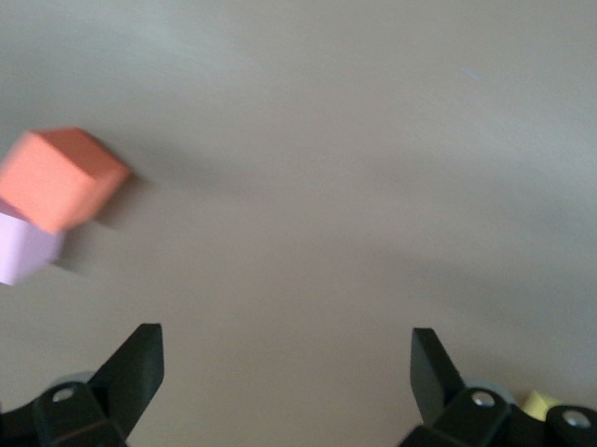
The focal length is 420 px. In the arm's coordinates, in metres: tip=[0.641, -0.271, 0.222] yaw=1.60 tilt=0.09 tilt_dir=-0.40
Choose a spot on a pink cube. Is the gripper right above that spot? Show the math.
Pink cube: pixel (2, 238)
Where the gripper would land: (312, 215)
Gap right in the image ≈ -0.249 m
Gap up in the image ≈ -0.002 m
Image right, in the arm's axes = (cos(yaw), sin(yaw)) = (cos(1.60), sin(1.60)) = (-0.029, 1.000)
Image up, in the arm's axes = (-sin(yaw), cos(yaw)) = (-1.000, -0.029)
Move = gap right · image right + gap up · image up = -0.249 · (-0.029, 1.000) + (-0.002) · (-1.000, -0.029) = (0.009, -0.249) m
Target = tip + move = (0.641, -0.271) + (0.009, -0.249) = (0.650, -0.520) m
Distance to move = √(0.009² + (-0.249)²) = 0.249 m
Lined up (within 0.02 m)? 0.249 ≥ 0.02, so no
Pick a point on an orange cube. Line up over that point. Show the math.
Orange cube: pixel (57, 178)
Where the gripper would land: (312, 215)
Gap right in the image ≈ -0.199 m
Gap up in the image ≈ 0.046 m
Image right, in the arm's axes = (cos(yaw), sin(yaw)) = (cos(1.60), sin(1.60)) = (-0.029, 1.000)
Image up, in the arm's axes = (-sin(yaw), cos(yaw)) = (-1.000, -0.029)
Move = gap right · image right + gap up · image up = -0.199 · (-0.029, 1.000) + 0.046 · (-1.000, -0.029) = (-0.040, -0.200) m
Target = tip + move = (0.641, -0.271) + (-0.040, -0.200) = (0.601, -0.471) m
Distance to move = √((-0.040)² + (-0.200)²) = 0.204 m
Lined up to begin with (within 0.02 m)? 0.204 ≥ 0.02, so no
